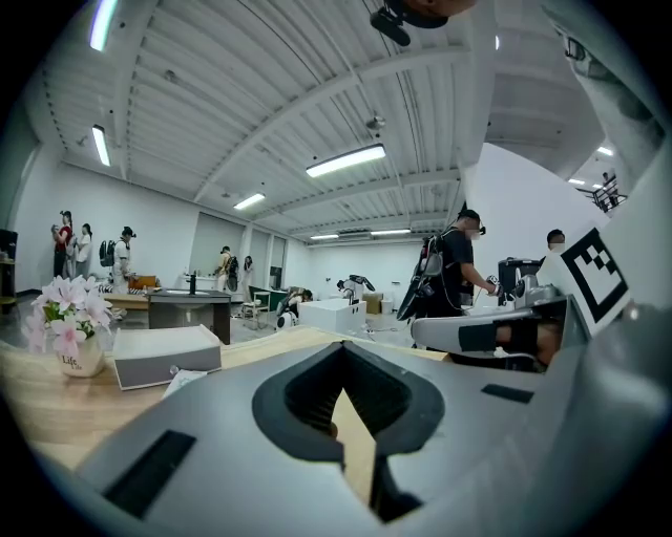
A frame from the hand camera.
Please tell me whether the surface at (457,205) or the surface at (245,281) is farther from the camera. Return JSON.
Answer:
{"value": "surface at (245,281)"}
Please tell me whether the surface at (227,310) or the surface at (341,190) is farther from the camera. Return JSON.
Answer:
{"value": "surface at (341,190)"}
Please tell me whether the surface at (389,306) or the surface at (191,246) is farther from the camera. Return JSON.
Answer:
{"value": "surface at (389,306)"}
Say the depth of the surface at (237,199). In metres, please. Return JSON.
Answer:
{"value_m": 3.49}
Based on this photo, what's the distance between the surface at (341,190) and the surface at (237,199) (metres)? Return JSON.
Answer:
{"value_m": 2.68}
